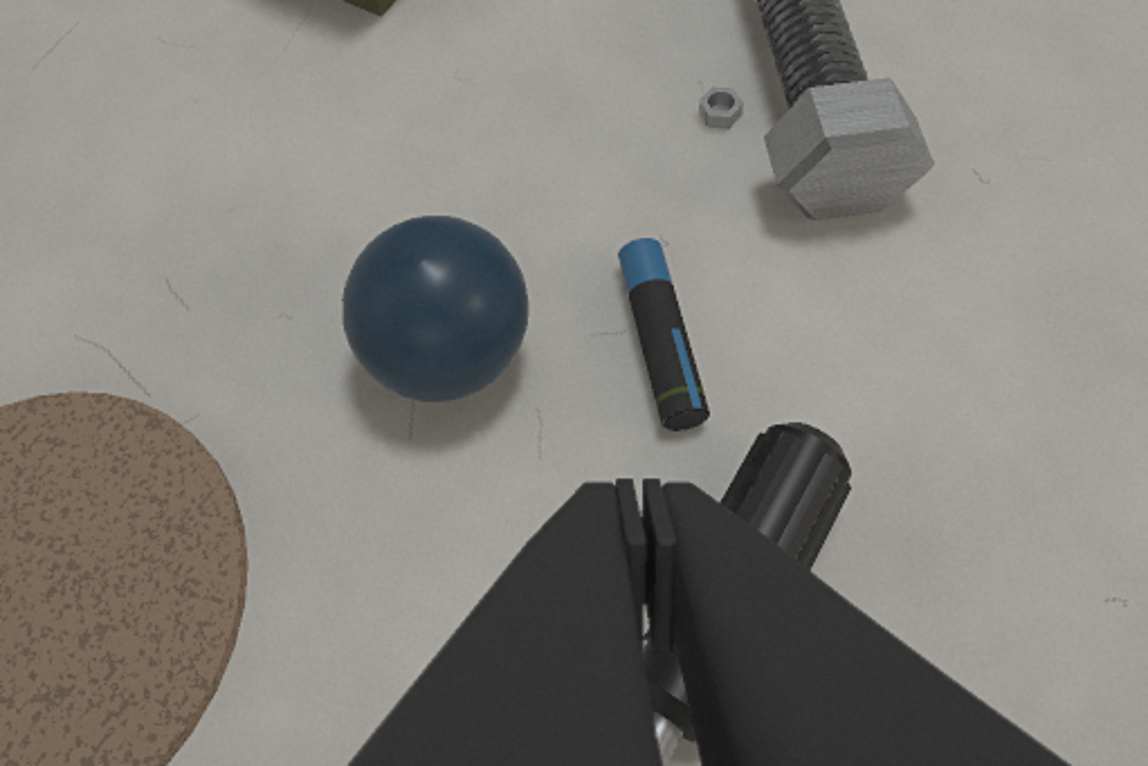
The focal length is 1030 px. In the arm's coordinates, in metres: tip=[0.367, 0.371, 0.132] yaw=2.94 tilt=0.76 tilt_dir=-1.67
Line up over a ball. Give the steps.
Ball: at (434, 308)
Going straight down, the gripper lands at: (643, 685)
Gap right in the image ≈ -0.038 m
Gap up in the image ≈ 0.065 m
Image right, in the arm's axes = (cos(yaw), sin(yaw)) = (cos(2.94), sin(2.94)) = (-0.980, 0.200)
Image up, in the arm's axes = (-sin(yaw), cos(yaw)) = (-0.200, -0.980)
Move = gap right × image right + gap up × image up = -0.038 × (-0.980, 0.200) + 0.065 × (-0.200, -0.980) = (0.024, -0.071) m
Target = tip + move = (0.367, 0.371) + (0.024, -0.071) = (0.391, 0.300) m
Distance to move = √(0.024² + (-0.071)²) = 0.075 m
Lined up to begin with (within 0.02 m)? 0.075 ≥ 0.02, so no
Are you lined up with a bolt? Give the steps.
Bolt: at (841, 122)
Going straight down, the gripper lands at: (643, 685)
Gap right in the image ≈ 0.048 m
Gap up in the image ≈ 0.111 m
Image right, in the arm's axes = (cos(yaw), sin(yaw)) = (cos(2.94), sin(2.94)) = (-0.980, 0.200)
Image up, in the arm's axes = (-sin(yaw), cos(yaw)) = (-0.200, -0.980)
Move = gap right × image right + gap up × image up = 0.048 × (-0.980, 0.200) + 0.111 × (-0.200, -0.980) = (-0.069, -0.099) m
Target = tip + move = (0.367, 0.371) + (-0.069, -0.099) = (0.298, 0.272) m
Distance to move = √((-0.069)² + (-0.099)²) = 0.121 m
Lined up (within 0.02 m)? 0.121 ≥ 0.02, so no
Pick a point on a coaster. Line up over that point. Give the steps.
Coaster: at (32, 596)
Going straight down, the gripper lands at: (643, 685)
Gap right in the image ≈ -0.124 m
Gap up in the image ≈ 0.021 m
Image right, in the arm's axes = (cos(yaw), sin(yaw)) = (cos(2.94), sin(2.94)) = (-0.980, 0.200)
Image up, in the arm's axes = (-sin(yaw), cos(yaw)) = (-0.200, -0.980)
Move = gap right × image right + gap up × image up = -0.124 × (-0.980, 0.200) + 0.021 × (-0.200, -0.980) = (0.117, -0.045) m
Target = tip + move = (0.367, 0.371) + (0.117, -0.045) = (0.484, 0.326) m
Distance to move = √(0.117² + (-0.045)²) = 0.125 m
Lined up to begin with (within 0.02 m)? 0.125 ≥ 0.02, so no
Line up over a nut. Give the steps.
Nut: at (720, 99)
Going straight down, the gripper lands at: (643, 685)
Gap right in the image ≈ 0.027 m
Gap up in the image ≈ 0.144 m
Image right, in the arm's axes = (cos(yaw), sin(yaw)) = (cos(2.94), sin(2.94)) = (-0.980, 0.200)
Image up, in the arm's axes = (-sin(yaw), cos(yaw)) = (-0.200, -0.980)
Move = gap right × image right + gap up × image up = 0.027 × (-0.980, 0.200) + 0.144 × (-0.200, -0.980) = (-0.055, -0.136) m
Target = tip + move = (0.367, 0.371) + (-0.055, -0.136) = (0.312, 0.235) m
Distance to move = √((-0.055)² + (-0.136)²) = 0.147 m
Lined up to begin with (within 0.02 m)? 0.147 ≥ 0.02, so no
